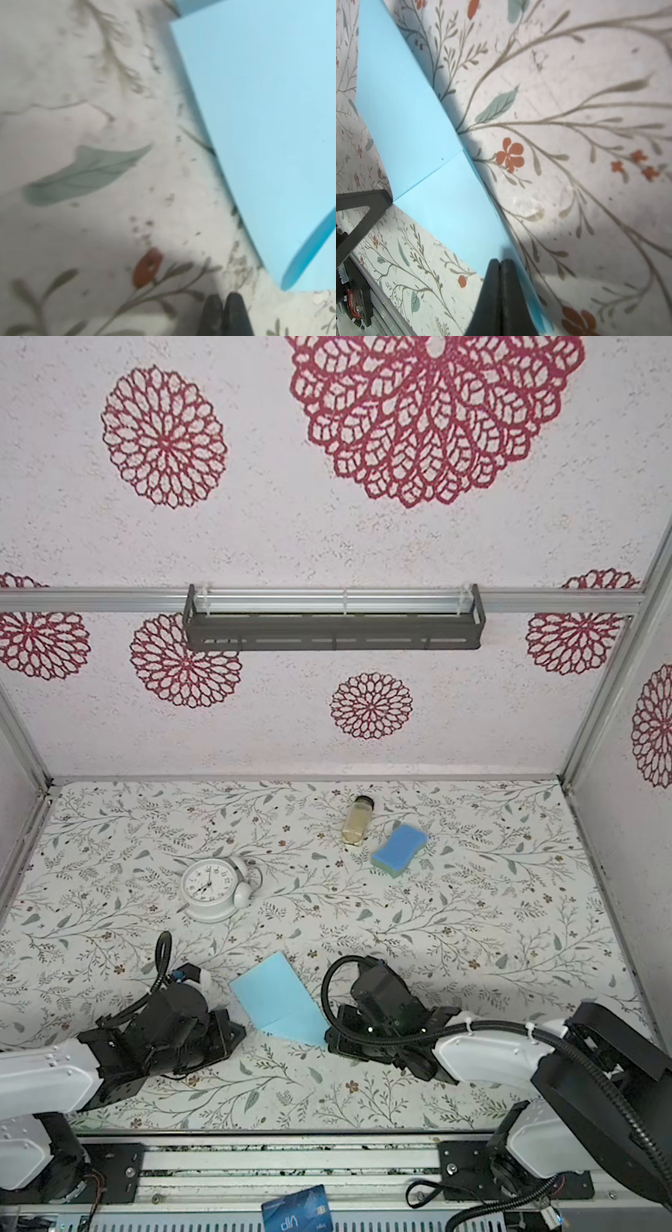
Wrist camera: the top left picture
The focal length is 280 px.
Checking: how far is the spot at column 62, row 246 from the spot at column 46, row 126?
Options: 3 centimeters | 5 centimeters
3 centimeters
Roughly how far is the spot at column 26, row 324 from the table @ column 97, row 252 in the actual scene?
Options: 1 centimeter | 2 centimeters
2 centimeters
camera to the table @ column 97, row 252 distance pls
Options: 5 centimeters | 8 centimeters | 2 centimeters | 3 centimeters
8 centimeters
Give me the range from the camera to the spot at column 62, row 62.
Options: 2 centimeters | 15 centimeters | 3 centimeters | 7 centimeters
7 centimeters
